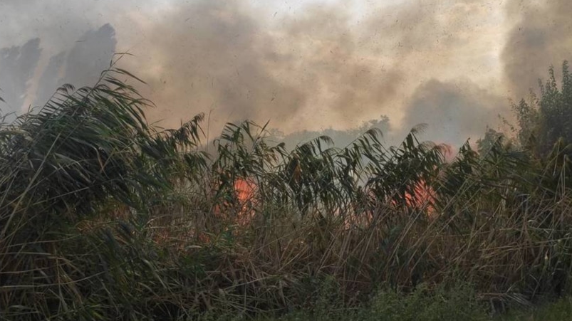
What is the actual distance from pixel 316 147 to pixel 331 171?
0.45 m

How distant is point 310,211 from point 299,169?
0.62 m

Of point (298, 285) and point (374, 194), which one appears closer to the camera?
point (298, 285)

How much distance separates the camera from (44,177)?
641 cm

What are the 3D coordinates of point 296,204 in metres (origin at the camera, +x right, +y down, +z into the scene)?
(0.14, 0.59, 8.59)

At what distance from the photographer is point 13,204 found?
627 cm

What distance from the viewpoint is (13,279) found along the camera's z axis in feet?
20.3

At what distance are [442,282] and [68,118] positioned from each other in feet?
13.8

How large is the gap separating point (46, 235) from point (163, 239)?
140cm

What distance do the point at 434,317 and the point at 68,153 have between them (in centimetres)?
393

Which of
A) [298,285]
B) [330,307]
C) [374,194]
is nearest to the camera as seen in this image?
[330,307]

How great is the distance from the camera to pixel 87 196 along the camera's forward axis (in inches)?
263

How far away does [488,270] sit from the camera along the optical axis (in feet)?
25.7

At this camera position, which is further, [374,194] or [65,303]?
[374,194]

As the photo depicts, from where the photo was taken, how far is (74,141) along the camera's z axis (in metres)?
6.72

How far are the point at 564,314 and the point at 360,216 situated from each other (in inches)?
110

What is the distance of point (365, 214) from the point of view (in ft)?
27.2

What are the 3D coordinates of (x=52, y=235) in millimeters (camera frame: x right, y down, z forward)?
(-2314, 747, 6466)

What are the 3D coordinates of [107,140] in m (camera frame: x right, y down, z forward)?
(-1.87, -0.21, 6.81)

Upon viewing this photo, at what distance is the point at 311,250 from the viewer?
7895 mm

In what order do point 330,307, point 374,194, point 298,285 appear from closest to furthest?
point 330,307 < point 298,285 < point 374,194

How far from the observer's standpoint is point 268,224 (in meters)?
7.87
